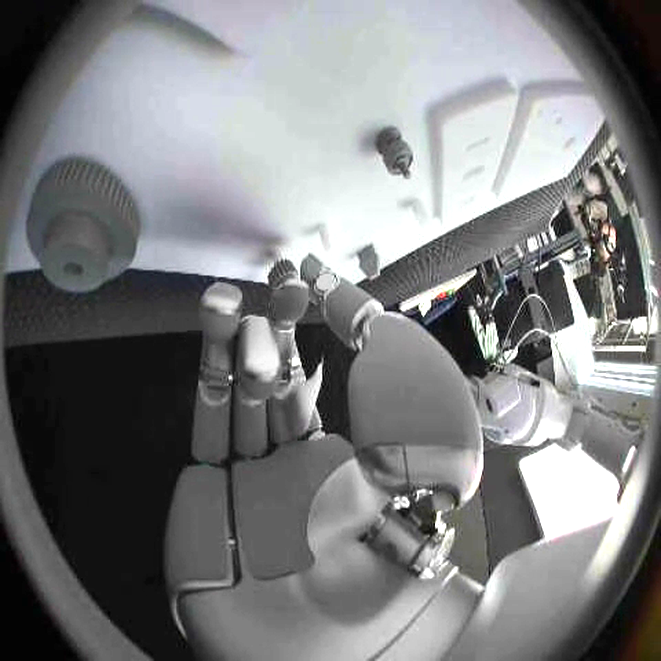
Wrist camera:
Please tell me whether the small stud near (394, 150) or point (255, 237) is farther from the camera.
Point (255, 237).
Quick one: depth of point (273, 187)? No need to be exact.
8 cm.
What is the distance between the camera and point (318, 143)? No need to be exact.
7 cm.
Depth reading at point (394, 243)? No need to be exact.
18 cm.
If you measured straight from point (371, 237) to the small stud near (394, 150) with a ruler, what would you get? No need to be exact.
9 cm.
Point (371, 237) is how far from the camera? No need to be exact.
16 cm.
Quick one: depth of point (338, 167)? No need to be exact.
8 cm.
